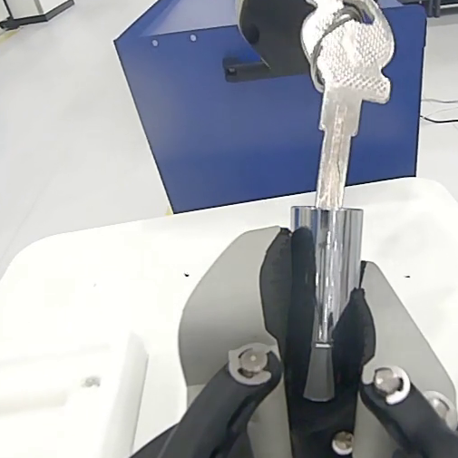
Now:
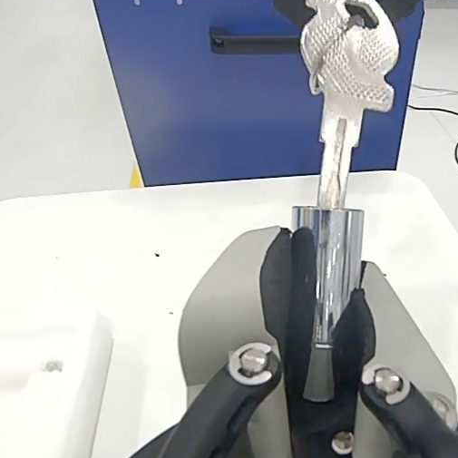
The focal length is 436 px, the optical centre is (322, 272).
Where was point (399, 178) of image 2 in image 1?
[419, 184]
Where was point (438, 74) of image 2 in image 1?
[456, 87]
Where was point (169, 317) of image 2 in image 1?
hidden
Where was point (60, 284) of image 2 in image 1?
[98, 308]
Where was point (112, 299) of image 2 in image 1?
[146, 319]
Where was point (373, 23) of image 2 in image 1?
moved
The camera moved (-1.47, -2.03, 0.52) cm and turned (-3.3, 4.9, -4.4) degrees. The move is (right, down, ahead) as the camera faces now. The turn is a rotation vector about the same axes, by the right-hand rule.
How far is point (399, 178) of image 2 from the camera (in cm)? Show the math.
Same point in image 1: (419, 184)
Lens distortion: small
With the camera's turn undone = (419, 184) rotated by (3.3, -4.9, 4.4) degrees = (389, 165)
Parallax in y = 165 - 178 = -13 px
Pixels from centre = 165 - 272 = -107 px
Depth = (focal length * move down - pixels from centre * move ahead) / parallax = (436 * (-2.03) - (-107) * 0.52) / (-13) = (-885.08 - (-55.64)) / (-13) = -829.44 / (-13) = 63.8 cm
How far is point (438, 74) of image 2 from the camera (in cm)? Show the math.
Same point in image 1: (456, 87)
Lens distortion: small
With the camera's turn undone = (456, 87) rotated by (3.3, -4.9, 4.4) degrees = (434, 71)
Parallax in x = 434 - 438 = -4 px, too small to triangulate
Depth: about 261.5 cm
